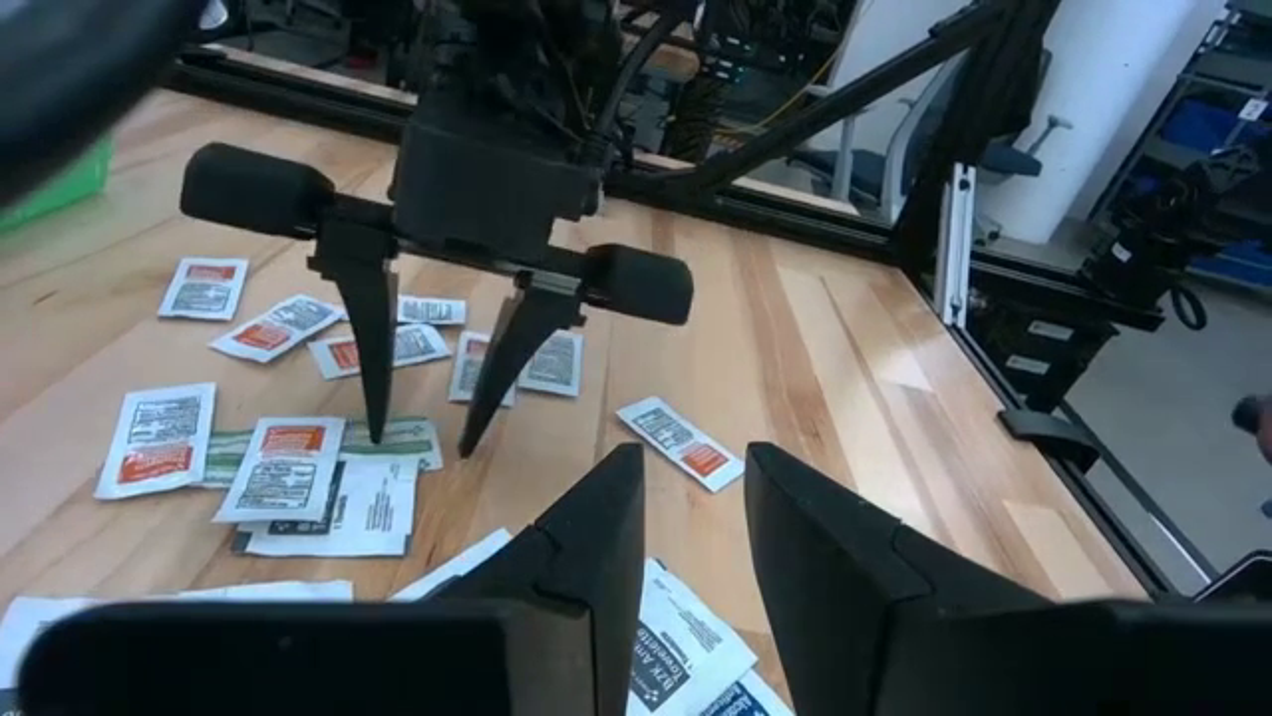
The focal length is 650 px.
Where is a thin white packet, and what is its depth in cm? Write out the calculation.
Location: (156, 458)
Opposite edges: (114, 433), (206, 449)
Size in pixels = √((206 − 114)² + (449 − 433)²) = 93 px
Real size ≈ 3.3 cm
Depth = focal length × real size / size in pixels = 650 × 3.3 / 93 = 23.1 cm
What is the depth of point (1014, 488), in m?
0.354
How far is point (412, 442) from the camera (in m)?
0.274
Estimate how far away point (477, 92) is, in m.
0.219
